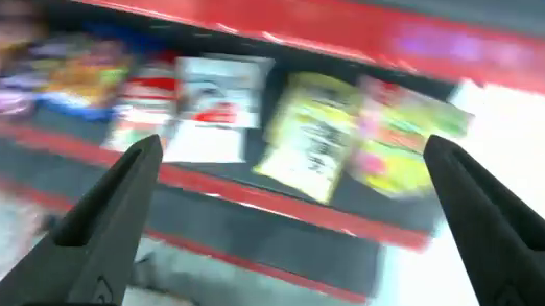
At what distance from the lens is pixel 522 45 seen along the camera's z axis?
0.790 feet

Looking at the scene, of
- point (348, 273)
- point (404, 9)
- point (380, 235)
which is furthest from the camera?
point (348, 273)

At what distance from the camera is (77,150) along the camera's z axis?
69.8 cm

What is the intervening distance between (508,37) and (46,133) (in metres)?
0.782

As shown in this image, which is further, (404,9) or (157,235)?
(157,235)

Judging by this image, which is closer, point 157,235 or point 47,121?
point 47,121

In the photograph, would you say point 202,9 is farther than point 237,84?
No

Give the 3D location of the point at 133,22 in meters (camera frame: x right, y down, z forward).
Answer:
(-0.317, -0.297, 0.773)

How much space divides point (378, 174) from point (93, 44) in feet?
2.213

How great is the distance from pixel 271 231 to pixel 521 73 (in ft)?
2.698

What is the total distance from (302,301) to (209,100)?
703 mm

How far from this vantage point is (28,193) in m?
1.069

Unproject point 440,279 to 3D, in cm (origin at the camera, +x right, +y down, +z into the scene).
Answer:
(50.4, 38.1, 102.8)

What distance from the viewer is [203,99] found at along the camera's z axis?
0.676 m

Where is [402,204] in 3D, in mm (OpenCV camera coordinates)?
(236, 94, 623)

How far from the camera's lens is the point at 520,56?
245 mm

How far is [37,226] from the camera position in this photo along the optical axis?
1052mm

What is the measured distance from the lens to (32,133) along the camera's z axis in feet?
2.309

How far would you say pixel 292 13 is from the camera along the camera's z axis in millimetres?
264

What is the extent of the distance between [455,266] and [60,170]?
50.67 inches

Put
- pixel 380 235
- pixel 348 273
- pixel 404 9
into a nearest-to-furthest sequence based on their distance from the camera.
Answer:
pixel 404 9 → pixel 380 235 → pixel 348 273

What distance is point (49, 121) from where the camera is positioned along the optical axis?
2.318ft

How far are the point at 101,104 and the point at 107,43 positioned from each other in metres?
0.165
